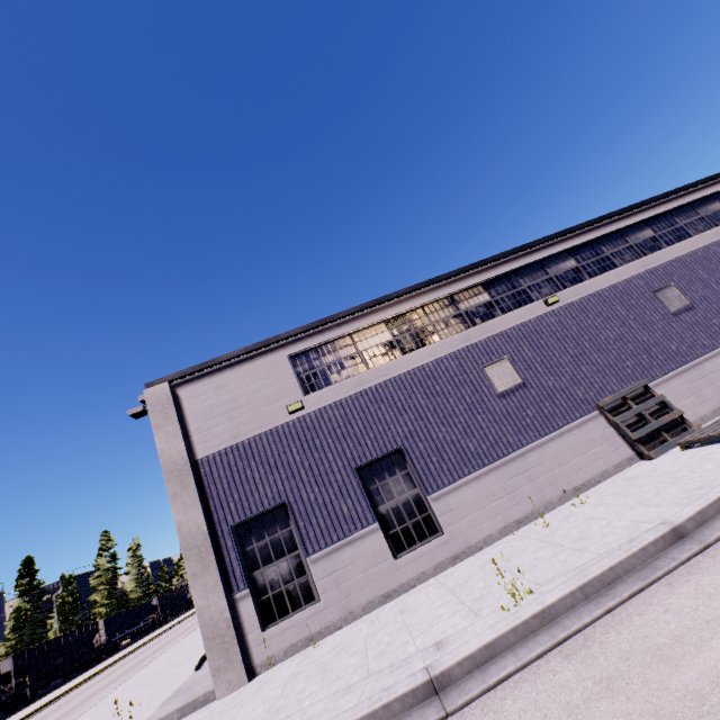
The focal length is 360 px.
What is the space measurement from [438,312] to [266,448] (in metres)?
7.12

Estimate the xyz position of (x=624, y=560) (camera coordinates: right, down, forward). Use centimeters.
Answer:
(386, 292, 524)

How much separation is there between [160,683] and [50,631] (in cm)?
6396

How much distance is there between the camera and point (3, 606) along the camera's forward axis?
50.1 m

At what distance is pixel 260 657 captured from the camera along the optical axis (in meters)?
8.24

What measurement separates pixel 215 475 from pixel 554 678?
332 inches

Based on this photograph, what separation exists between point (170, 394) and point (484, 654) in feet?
31.5

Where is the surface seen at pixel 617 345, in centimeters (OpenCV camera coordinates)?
(856, -47, 1199)

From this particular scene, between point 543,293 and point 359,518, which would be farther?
point 543,293

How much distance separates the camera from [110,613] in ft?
204

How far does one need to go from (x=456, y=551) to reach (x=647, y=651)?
5.96 m

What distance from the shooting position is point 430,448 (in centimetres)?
1034

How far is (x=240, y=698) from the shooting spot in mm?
7266

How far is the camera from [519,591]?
5.47m

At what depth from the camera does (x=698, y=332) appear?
40.5 feet

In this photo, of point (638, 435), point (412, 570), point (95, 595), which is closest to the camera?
point (412, 570)

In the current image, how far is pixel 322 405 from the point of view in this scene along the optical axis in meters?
10.7

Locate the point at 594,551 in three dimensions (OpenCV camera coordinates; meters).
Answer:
(3.86, 3.16, 5.93)

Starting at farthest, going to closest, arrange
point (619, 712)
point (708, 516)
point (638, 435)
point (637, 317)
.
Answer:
1. point (637, 317)
2. point (638, 435)
3. point (708, 516)
4. point (619, 712)

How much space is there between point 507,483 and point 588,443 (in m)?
2.84

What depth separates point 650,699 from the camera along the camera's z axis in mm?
3145

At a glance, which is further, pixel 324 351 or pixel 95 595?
pixel 95 595
